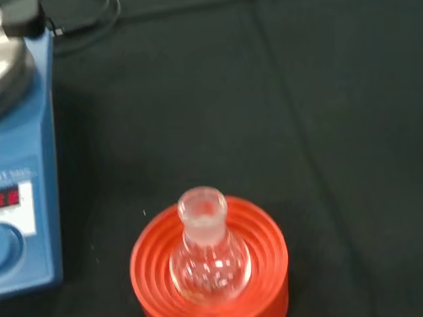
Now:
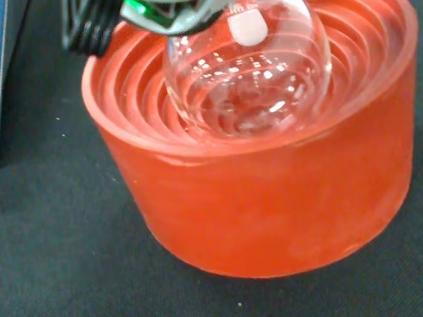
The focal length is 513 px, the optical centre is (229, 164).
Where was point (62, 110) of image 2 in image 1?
[94, 241]
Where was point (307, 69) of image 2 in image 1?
[238, 270]
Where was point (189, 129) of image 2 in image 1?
[180, 291]
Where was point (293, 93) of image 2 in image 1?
[231, 279]
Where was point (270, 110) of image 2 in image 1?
[220, 286]
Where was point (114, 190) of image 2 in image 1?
[133, 305]
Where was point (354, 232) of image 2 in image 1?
out of view
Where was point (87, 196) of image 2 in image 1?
[118, 309]
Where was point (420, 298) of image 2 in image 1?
out of view
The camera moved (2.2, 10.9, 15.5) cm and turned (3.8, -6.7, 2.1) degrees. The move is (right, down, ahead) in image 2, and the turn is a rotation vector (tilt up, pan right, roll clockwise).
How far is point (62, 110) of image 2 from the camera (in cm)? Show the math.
Same point in image 1: (94, 241)
Lens distortion: small
Without the rotation = (94, 241) rotated by (-3.8, 6.7, -2.1) degrees = (159, 278)
Shift in y = 278 - 110 = 168 px
Pixels from centre = 278 - 164 = 114 px
Depth = (focal length * move down - pixels from centre * move ahead) / shift = (513 * 10.9 - 114 * 15.5) / 168 = (5591.7 - 1767) / 168 = 3824.7 / 168 = 22.8 cm
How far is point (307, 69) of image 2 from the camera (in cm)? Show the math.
Same point in image 1: (238, 270)
Lens distortion: small
Without the rotation = (238, 270) rotated by (-3.8, 6.7, -2.1) degrees = (304, 306)
Shift in y = 306 - 69 = 237 px
Pixels from centre = 306 - 164 = 142 px
Depth = (focal length * move down - pixels from centre * move ahead) / shift = (513 * 10.9 - 142 * 15.5) / 237 = (5591.7 - 2201) / 237 = 3390.7 / 237 = 14.3 cm
